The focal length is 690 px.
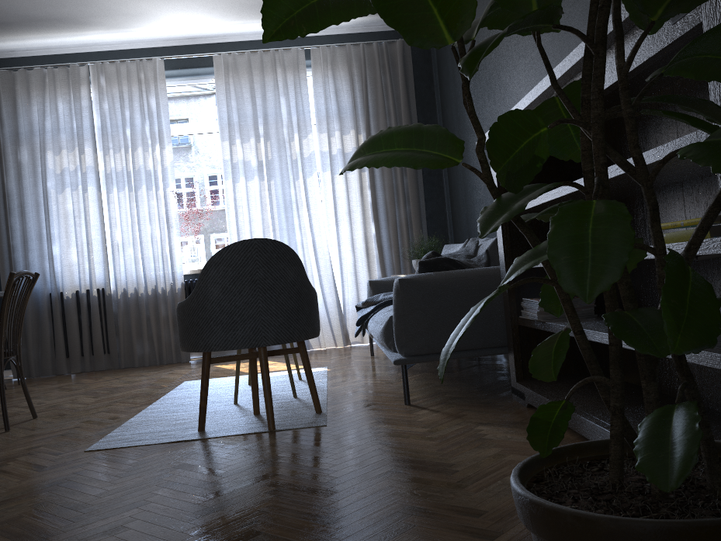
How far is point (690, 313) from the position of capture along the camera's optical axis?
29.7 inches

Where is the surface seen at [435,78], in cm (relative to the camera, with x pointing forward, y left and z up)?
(654, -72, 182)

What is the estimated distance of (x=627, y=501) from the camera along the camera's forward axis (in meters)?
0.86

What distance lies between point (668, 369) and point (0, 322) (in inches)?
125

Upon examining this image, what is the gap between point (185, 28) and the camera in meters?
6.23

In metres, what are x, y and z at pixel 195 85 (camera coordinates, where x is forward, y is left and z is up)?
(6.71, 1.60, 1.79)

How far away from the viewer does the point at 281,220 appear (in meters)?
6.32

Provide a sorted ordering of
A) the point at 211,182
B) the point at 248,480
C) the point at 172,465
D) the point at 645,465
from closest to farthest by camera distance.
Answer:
the point at 645,465
the point at 248,480
the point at 172,465
the point at 211,182

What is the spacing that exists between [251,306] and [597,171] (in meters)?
2.15

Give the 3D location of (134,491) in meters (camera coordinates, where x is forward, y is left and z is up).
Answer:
(2.18, 0.71, -0.70)

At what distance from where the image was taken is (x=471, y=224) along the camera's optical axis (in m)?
5.57

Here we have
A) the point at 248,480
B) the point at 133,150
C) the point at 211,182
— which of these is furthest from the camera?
the point at 211,182

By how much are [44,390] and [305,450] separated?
3.40 metres

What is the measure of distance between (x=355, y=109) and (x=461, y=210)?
1395 mm

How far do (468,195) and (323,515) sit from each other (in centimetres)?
412

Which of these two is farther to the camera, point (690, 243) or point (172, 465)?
point (172, 465)

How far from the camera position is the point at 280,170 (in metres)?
6.33

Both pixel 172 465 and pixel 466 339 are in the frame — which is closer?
pixel 172 465

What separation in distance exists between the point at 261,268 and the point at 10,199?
4.40 m

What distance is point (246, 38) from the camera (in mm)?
6513

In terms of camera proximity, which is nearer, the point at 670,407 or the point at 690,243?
the point at 670,407

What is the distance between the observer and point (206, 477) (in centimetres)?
226

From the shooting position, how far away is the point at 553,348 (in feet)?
3.65
